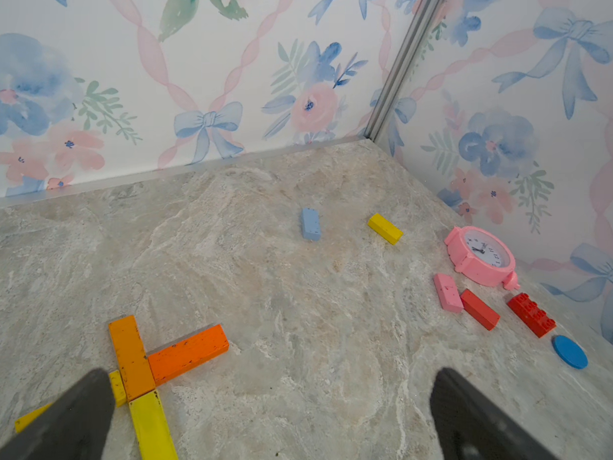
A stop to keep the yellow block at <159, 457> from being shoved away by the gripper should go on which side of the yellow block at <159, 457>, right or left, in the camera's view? left
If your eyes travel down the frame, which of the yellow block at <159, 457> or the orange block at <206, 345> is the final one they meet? the yellow block
